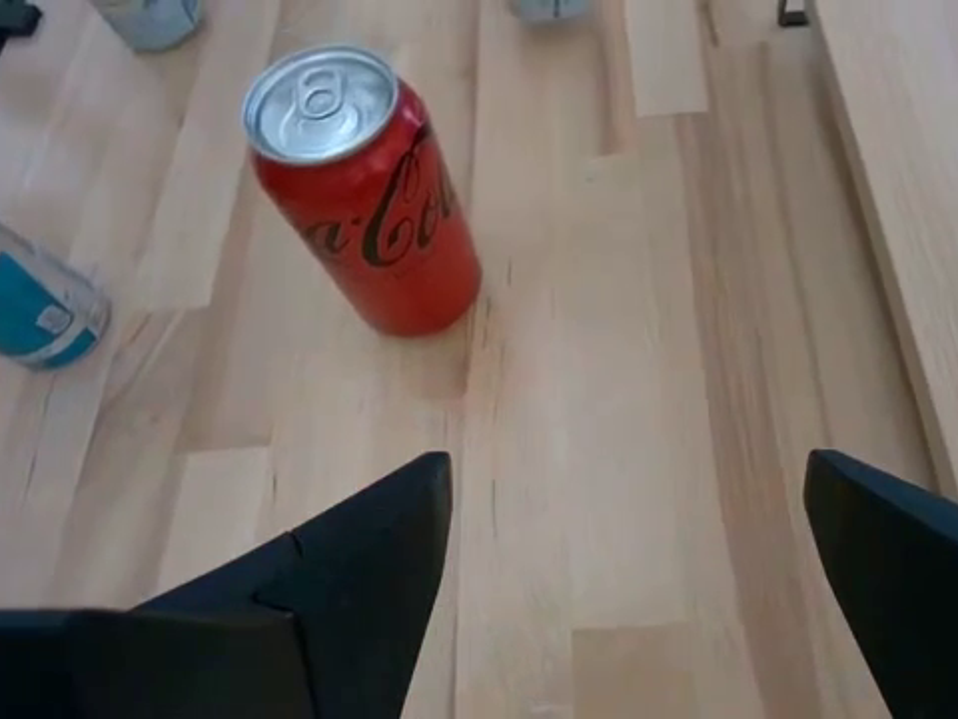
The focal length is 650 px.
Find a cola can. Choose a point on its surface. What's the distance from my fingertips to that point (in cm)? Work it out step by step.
Where the fingertips would meet: at (638, 473), depth ≈ 10.9 cm
Cola can: at (366, 190), depth ≈ 22.1 cm
Ahead = object depth - fingertip depth = 22.1 - 10.9 = 11.2 cm
Right of the fingertips ≈ -8.2 cm
Down from the fingertips ≈ -7.7 cm
Distance = √(ahead² + right² + down²) = √(11.2² + (-8.2)² + (-7.7)²) = 15.9 cm
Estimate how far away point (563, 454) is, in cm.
28.8
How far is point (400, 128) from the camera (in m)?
0.220
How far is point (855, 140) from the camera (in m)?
0.293
